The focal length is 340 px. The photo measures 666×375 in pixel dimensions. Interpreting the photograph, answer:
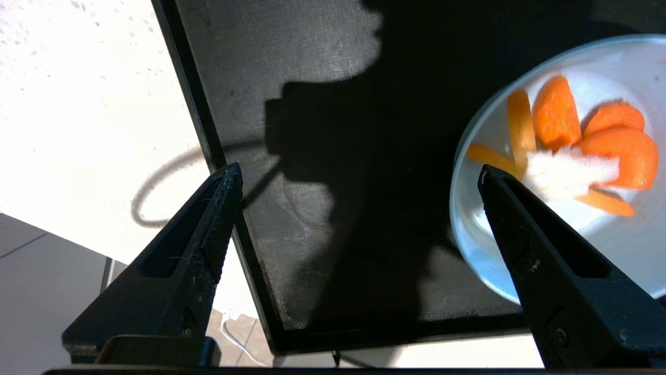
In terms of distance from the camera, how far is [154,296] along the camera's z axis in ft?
0.238

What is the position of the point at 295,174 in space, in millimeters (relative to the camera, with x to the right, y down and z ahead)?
(-23, -10, 209)

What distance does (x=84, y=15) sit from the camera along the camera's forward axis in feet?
0.625

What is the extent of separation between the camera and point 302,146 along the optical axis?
0.202 m

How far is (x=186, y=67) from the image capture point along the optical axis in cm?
18.2

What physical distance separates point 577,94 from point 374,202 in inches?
4.59

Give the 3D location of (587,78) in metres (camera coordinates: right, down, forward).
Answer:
(0.118, -0.052, 0.156)

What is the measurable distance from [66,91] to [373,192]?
0.197 metres

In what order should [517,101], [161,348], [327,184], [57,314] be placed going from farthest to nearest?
[57,314], [327,184], [517,101], [161,348]

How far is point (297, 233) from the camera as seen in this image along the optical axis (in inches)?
8.87

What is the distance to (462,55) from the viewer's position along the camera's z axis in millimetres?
175

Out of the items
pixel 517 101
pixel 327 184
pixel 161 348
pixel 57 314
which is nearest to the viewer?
pixel 161 348

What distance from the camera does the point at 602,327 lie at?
2.69 inches

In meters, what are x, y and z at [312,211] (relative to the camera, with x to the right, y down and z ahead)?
(-0.012, 0.013, 0.218)

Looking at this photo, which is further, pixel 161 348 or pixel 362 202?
pixel 362 202

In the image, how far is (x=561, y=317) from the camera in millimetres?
82

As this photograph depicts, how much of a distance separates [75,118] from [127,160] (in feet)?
0.128

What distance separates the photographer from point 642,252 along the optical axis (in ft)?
0.534

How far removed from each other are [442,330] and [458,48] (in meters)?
0.178

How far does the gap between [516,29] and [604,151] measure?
0.073 meters

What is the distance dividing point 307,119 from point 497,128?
0.102 m

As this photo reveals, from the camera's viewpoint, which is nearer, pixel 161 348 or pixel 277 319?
pixel 161 348
